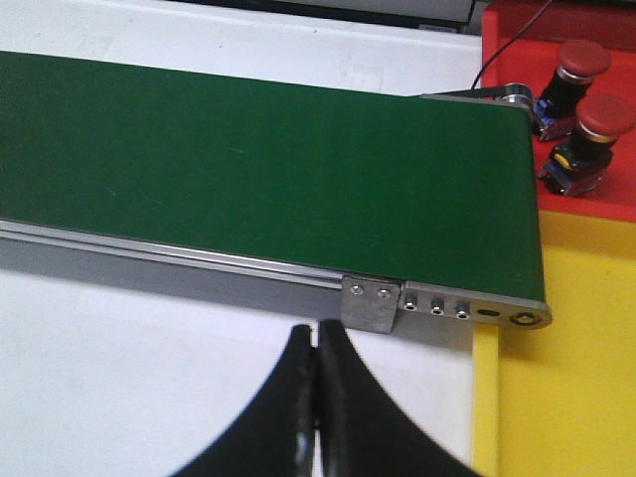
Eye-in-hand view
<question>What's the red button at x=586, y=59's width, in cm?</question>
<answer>Around 3.7 cm.</answer>
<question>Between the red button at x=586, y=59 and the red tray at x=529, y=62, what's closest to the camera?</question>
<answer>The red button.</answer>
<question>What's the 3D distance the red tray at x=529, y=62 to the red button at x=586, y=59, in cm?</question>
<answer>Around 11.9 cm.</answer>
